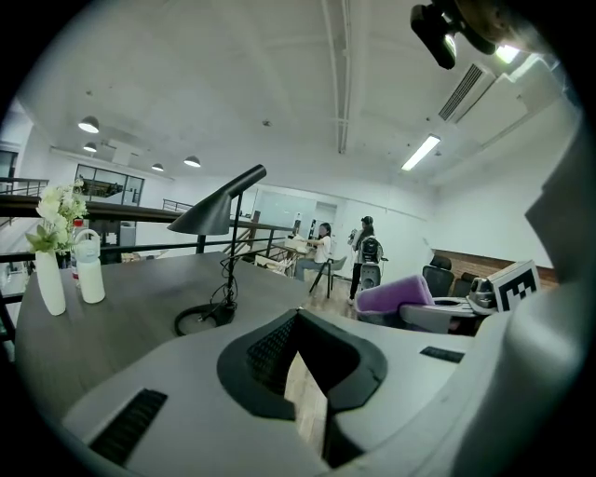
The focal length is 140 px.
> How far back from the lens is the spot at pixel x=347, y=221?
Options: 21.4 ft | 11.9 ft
11.9 ft
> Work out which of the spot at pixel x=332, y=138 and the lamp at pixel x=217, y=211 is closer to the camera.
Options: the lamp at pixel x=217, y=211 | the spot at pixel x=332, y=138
the lamp at pixel x=217, y=211
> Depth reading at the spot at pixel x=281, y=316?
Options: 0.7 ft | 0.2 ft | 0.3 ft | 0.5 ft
0.3 ft
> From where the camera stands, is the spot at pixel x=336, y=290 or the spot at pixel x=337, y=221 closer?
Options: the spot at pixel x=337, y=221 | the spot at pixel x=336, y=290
the spot at pixel x=336, y=290
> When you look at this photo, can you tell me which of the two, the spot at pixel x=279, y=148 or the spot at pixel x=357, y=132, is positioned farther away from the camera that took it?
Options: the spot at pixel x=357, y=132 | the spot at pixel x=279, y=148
the spot at pixel x=279, y=148
